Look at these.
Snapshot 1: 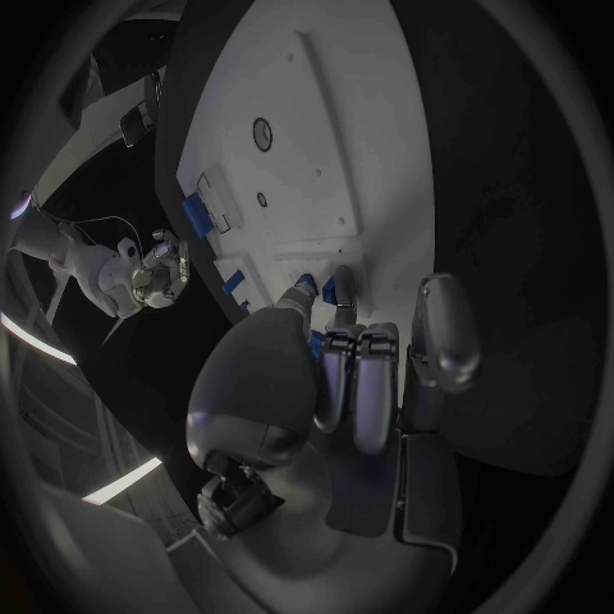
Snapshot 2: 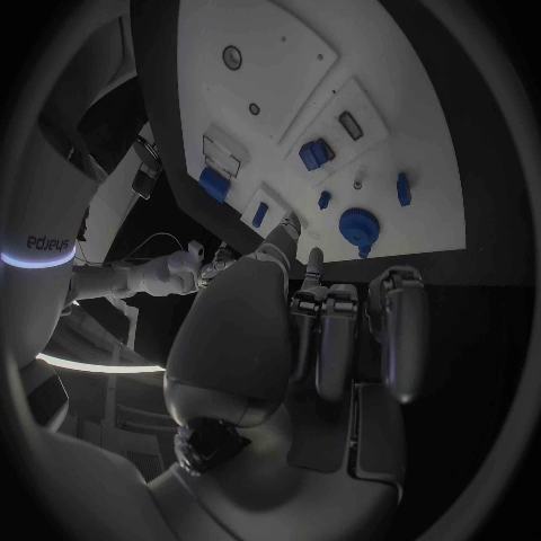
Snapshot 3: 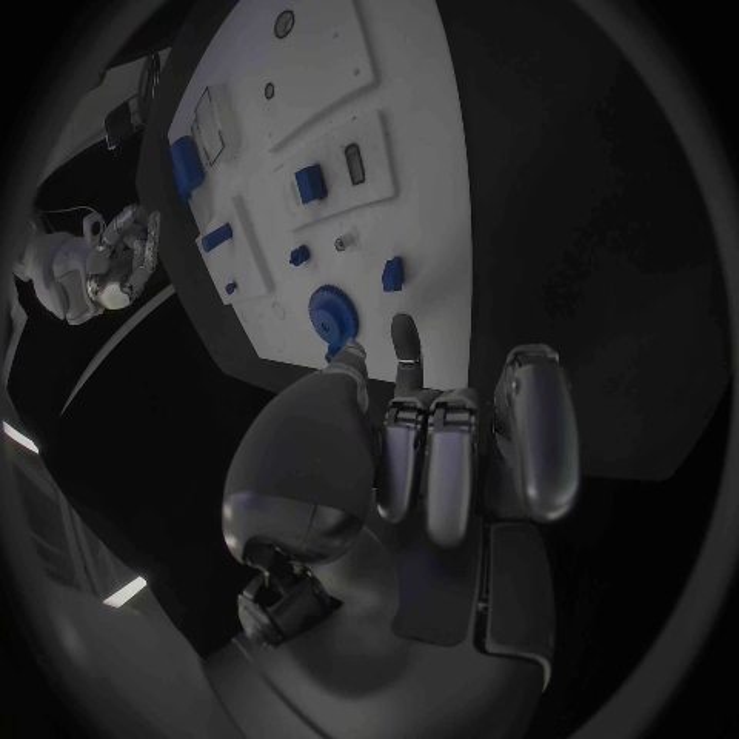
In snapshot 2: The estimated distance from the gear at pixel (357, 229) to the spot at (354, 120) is 4.7 inches.
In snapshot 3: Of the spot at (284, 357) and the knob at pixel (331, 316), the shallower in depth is the knob at pixel (331, 316).
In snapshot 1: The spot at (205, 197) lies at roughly 7.5 inches from the camera.
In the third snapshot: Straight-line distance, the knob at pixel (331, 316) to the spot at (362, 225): 3.1 inches.
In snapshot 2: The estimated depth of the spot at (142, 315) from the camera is 43.2 inches.
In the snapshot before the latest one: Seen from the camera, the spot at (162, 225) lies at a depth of 45.7 inches.
